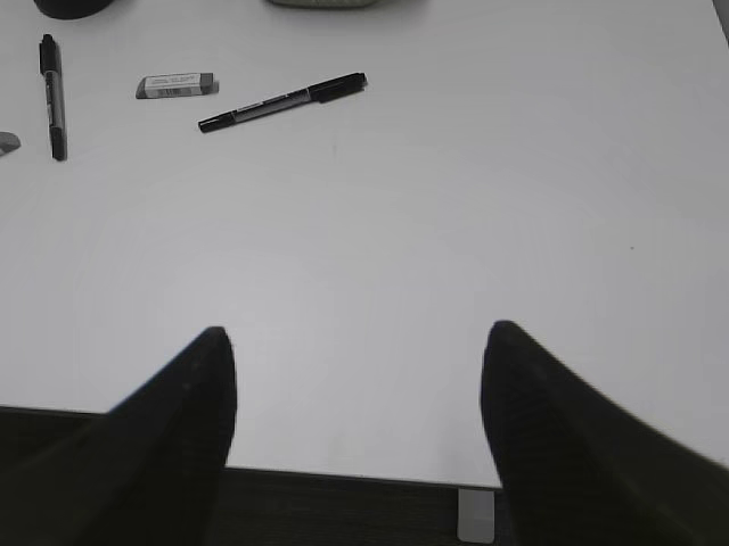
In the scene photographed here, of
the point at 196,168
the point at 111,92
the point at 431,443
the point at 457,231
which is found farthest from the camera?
the point at 111,92

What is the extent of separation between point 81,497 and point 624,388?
1.091ft

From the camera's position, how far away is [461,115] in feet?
1.452

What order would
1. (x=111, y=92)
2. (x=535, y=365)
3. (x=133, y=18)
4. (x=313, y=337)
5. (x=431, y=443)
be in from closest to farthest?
(x=535, y=365) → (x=431, y=443) → (x=313, y=337) → (x=111, y=92) → (x=133, y=18)

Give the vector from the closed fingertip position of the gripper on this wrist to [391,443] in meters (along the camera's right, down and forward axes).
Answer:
(0.015, 0.084, 0.200)

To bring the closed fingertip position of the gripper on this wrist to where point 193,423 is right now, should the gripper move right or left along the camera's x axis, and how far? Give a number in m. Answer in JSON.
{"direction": "left", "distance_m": 0.028}

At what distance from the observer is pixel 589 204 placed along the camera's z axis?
1.311 feet

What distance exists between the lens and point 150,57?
48.0 cm

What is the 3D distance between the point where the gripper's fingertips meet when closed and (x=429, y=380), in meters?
0.227

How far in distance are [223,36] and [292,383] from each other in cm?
31.9

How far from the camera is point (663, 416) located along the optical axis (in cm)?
32.7

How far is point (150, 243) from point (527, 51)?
1.119 feet

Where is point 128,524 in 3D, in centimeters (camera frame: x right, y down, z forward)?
(-2.9, 3.3, 6.8)

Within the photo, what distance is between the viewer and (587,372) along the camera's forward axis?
1.113ft

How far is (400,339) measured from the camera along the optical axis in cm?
35.1

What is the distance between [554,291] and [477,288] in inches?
1.94

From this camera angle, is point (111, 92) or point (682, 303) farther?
point (111, 92)

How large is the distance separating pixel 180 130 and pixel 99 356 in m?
0.185

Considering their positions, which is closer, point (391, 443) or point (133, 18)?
point (391, 443)

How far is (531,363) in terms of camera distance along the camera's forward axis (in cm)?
9.8

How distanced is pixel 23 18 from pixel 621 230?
1.762 ft

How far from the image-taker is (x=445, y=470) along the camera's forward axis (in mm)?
314

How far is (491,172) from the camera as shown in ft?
1.359

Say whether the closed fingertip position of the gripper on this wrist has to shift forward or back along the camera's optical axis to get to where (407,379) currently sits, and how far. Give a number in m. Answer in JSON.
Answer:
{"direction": "forward", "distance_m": 0.218}

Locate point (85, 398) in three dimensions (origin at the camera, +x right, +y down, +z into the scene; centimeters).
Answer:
(-16.8, 8.7, 33.7)

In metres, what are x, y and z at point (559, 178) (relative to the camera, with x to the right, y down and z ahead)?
(0.141, -0.055, 0.411)
